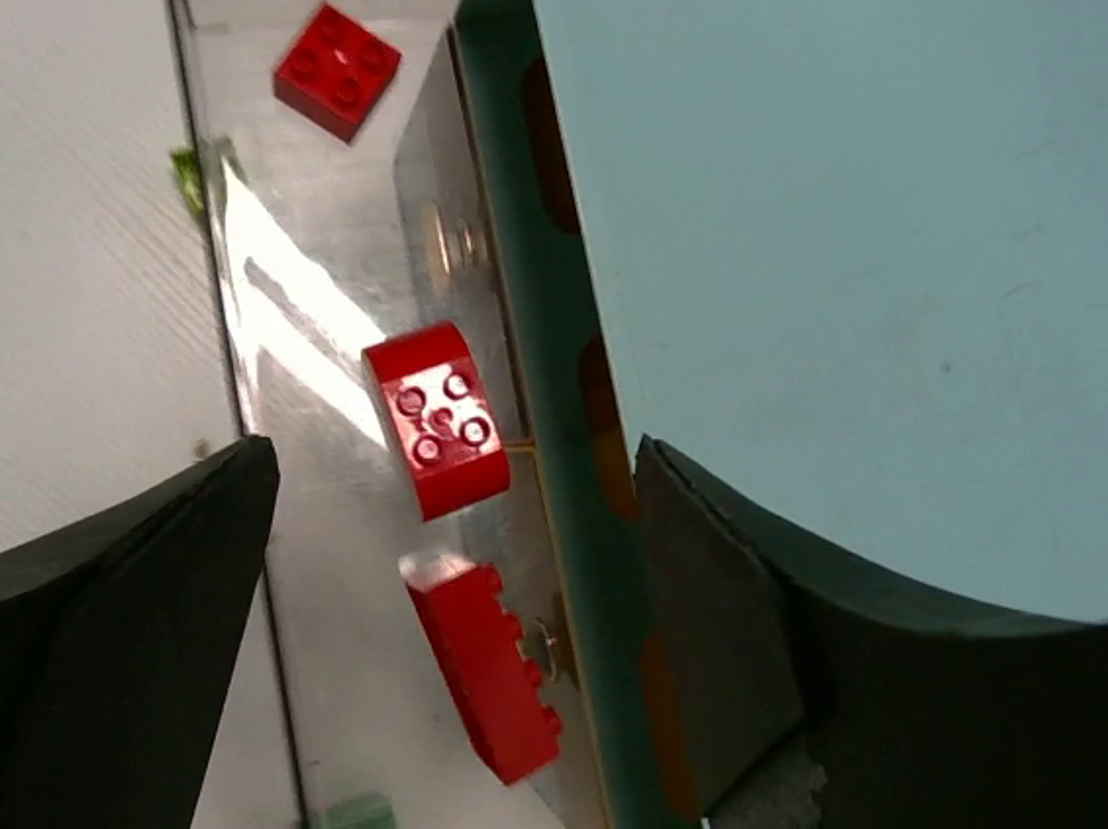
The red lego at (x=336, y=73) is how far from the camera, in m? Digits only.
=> 0.252
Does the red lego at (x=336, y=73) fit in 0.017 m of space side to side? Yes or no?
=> No.
